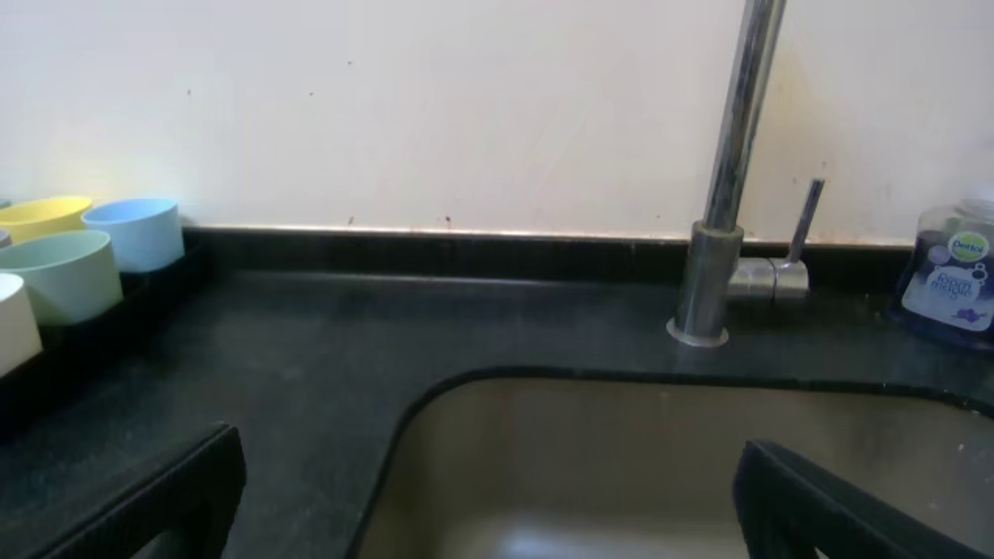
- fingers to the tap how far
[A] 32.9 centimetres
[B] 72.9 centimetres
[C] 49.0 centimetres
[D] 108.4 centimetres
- [A]
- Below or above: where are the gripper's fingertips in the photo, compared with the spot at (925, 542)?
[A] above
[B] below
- [A]
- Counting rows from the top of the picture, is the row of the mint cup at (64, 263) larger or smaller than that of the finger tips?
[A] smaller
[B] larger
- [A]
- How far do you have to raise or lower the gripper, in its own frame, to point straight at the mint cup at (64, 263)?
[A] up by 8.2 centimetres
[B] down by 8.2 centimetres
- [B]
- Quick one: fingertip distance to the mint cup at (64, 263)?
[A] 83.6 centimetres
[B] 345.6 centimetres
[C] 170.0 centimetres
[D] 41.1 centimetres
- [D]
